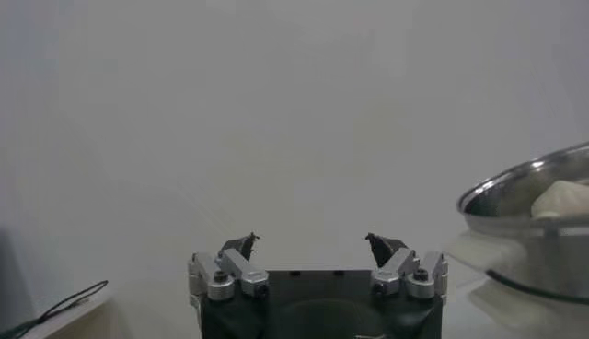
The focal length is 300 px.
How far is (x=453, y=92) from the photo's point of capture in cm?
57.3

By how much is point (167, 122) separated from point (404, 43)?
495 millimetres

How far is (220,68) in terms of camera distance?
1.983 ft

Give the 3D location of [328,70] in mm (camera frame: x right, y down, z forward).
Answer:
(62, -194, 586)

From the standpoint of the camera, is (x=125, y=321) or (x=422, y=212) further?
(x=125, y=321)

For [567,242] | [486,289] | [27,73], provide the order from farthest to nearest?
[27,73] → [486,289] → [567,242]

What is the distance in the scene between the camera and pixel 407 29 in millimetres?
571

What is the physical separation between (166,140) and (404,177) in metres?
0.490

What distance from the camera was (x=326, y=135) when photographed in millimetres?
596

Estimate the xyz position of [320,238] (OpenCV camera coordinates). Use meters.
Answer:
(0.050, 0.136, 0.616)

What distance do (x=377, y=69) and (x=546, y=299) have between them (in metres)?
0.446

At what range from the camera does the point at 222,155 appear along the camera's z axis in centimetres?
62.0

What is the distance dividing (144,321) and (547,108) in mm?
942

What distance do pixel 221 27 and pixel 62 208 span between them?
528 millimetres

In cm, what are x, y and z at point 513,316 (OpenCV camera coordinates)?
(20.3, 13.6, 28.0)

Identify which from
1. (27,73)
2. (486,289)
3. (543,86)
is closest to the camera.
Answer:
(486,289)

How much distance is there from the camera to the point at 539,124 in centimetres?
57.0

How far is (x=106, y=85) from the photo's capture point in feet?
2.068

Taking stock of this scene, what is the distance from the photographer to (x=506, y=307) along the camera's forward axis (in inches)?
11.36

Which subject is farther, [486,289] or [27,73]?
[27,73]

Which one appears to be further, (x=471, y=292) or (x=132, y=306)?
(x=132, y=306)

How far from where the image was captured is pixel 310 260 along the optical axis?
622mm

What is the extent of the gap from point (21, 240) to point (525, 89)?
3.645ft
